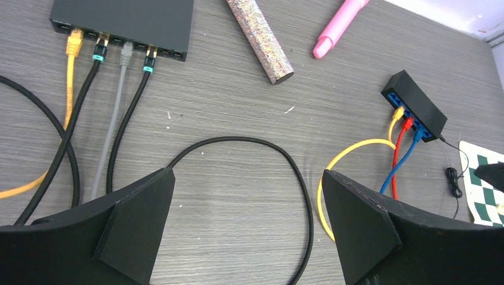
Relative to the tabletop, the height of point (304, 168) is 0 centimetres.
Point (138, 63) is 0 centimetres above the tabletop.
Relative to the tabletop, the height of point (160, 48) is 2 centimetres.
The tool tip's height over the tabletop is 20 centimetres.
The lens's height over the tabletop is 34 centimetres.
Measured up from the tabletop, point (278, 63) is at 3 centimetres.
